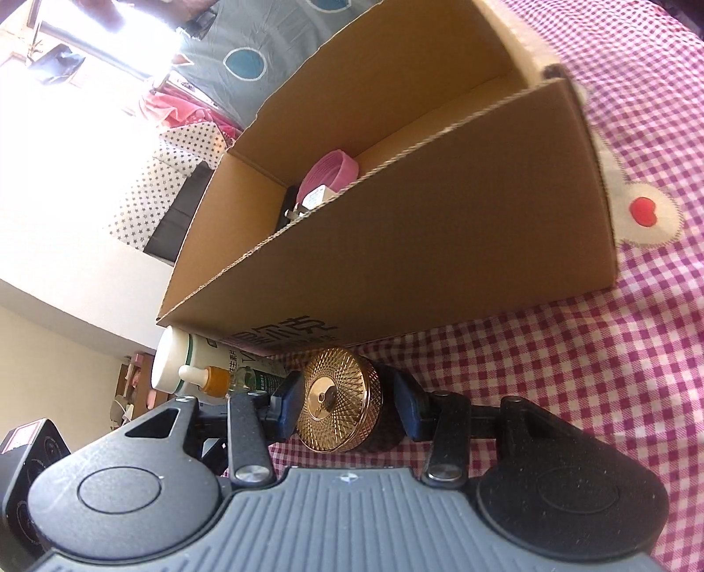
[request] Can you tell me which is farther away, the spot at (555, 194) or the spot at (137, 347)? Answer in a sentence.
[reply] The farther one is the spot at (137, 347).
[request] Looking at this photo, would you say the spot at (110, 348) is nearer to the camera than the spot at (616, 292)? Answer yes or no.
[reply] No
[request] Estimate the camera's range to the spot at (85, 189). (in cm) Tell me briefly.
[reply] 124.6 cm.
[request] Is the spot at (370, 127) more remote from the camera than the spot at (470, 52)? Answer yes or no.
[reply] Yes
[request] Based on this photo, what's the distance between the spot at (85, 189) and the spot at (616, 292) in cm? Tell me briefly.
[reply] Around 198.2 cm, point to point.
